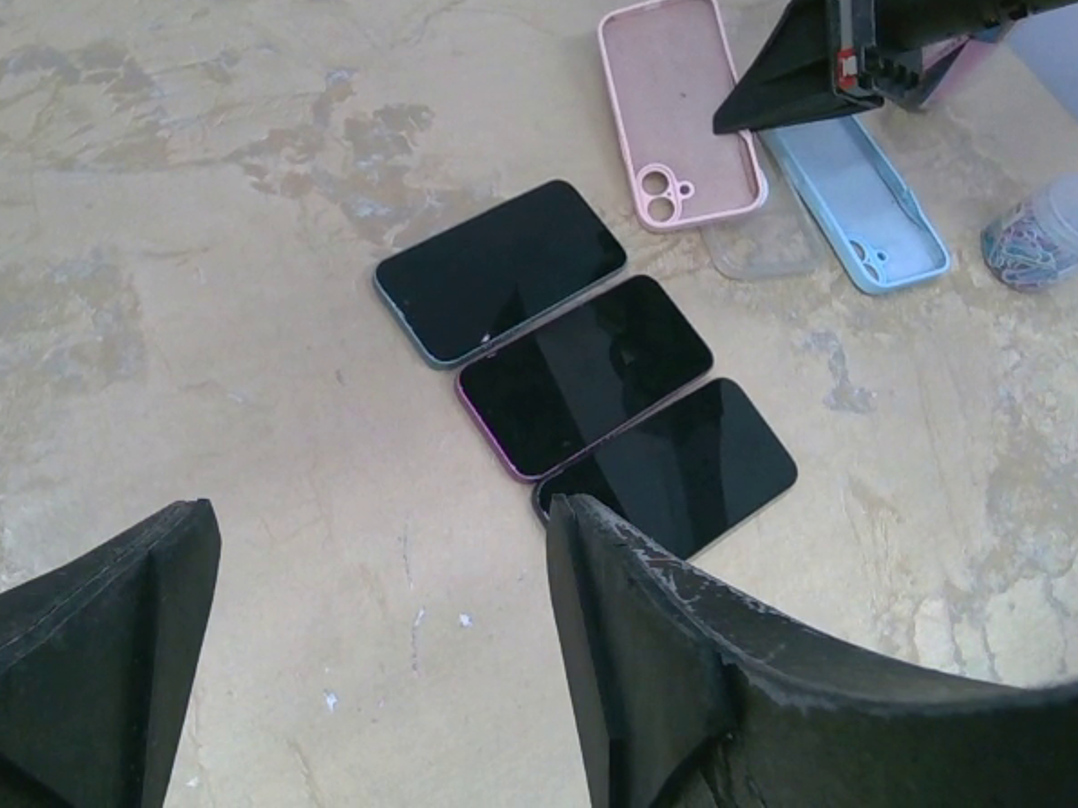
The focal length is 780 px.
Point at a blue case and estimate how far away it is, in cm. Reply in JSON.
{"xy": [858, 197], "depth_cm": 52.0}
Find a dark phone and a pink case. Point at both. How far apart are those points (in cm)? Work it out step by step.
Dark phone: pixel (491, 273), depth: about 43.6 cm
Pink case: pixel (693, 167), depth: about 48.0 cm
Difference across the image: about 14.8 cm
Depth difference = 48.0 - 43.6 = 4.4 cm
Distance = sqrt(difference across the image^2 + depth difference^2) = sqrt(14.8^2 + 4.4^2) = 15.4 cm
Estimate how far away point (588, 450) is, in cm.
40.5
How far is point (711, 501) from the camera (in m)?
0.405
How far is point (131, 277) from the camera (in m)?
0.405
